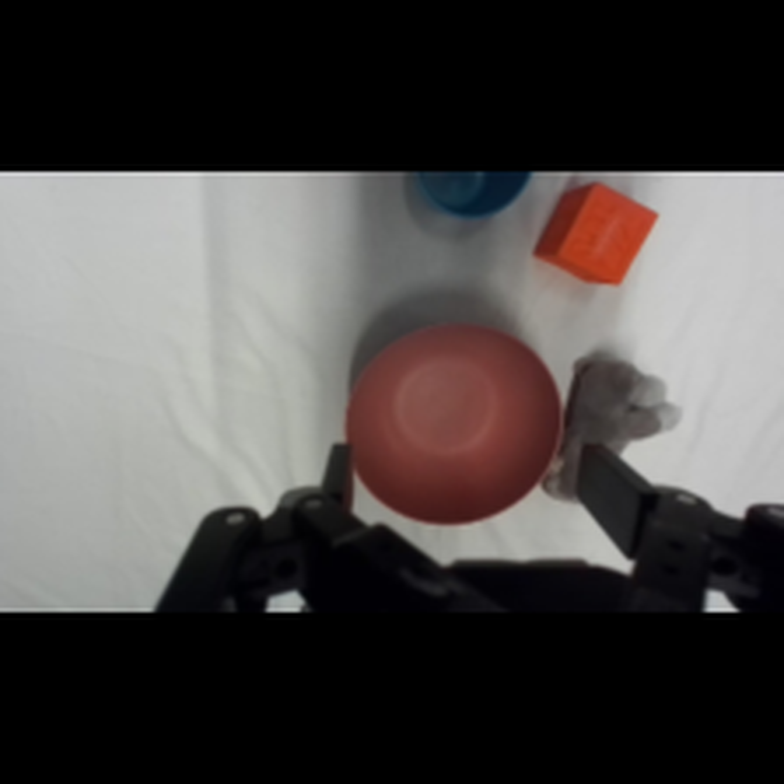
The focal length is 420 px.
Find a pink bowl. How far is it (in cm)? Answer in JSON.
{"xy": [453, 421], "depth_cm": 40.3}
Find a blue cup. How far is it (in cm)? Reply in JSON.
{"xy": [467, 190], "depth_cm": 34.6}
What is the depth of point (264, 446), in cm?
41.4
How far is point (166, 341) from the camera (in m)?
0.380
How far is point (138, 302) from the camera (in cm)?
37.0
